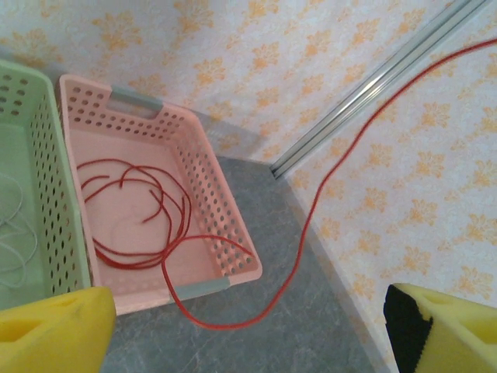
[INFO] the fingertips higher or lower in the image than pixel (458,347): higher
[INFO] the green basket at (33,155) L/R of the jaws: left
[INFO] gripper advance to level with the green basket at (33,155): 26.1 cm
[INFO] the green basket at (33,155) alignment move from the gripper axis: 25.2 cm left; 4.9 cm down
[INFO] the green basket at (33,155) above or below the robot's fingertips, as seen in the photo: above
